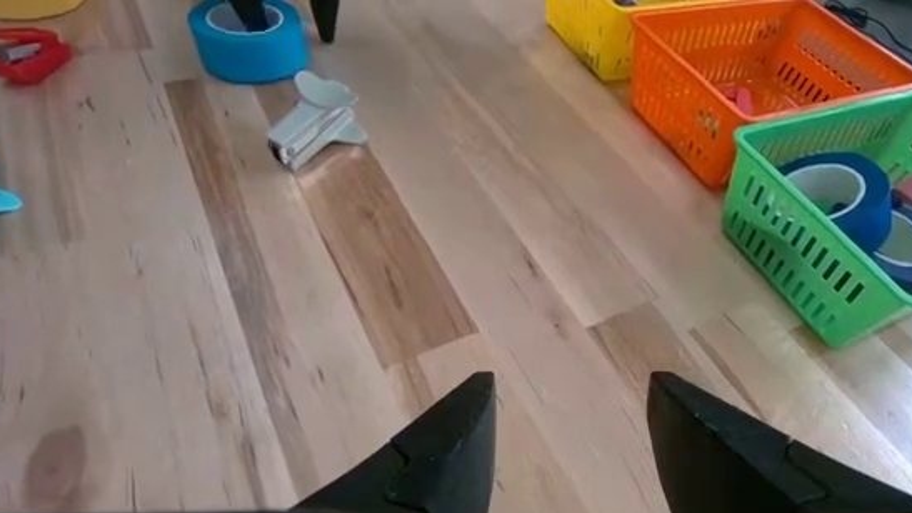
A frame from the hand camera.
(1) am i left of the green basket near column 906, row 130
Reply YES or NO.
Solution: YES
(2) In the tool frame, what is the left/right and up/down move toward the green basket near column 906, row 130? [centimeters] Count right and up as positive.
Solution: (21.2, 3.8)
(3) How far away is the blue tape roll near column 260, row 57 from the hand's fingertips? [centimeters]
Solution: 30.8
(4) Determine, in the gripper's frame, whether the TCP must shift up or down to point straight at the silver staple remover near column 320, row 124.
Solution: up
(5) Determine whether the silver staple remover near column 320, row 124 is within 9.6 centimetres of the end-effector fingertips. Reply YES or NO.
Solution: NO
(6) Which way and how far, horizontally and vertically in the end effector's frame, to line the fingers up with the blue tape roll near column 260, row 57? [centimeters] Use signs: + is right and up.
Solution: (-16.9, 7.8)
